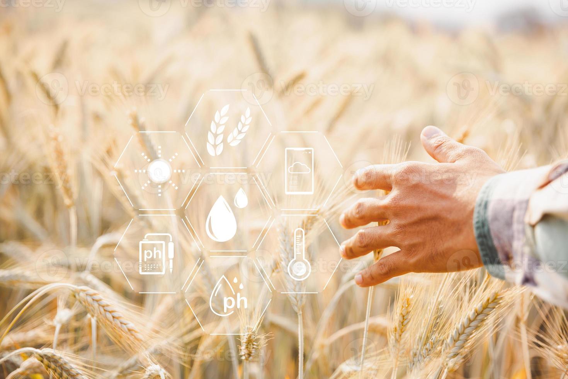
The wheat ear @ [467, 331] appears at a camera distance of 404 mm.
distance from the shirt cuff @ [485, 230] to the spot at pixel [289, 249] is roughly 205 mm
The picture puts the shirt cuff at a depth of 346 mm.
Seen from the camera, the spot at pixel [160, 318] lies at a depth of 503 mm.
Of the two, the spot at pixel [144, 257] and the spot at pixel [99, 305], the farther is the spot at pixel [144, 257].
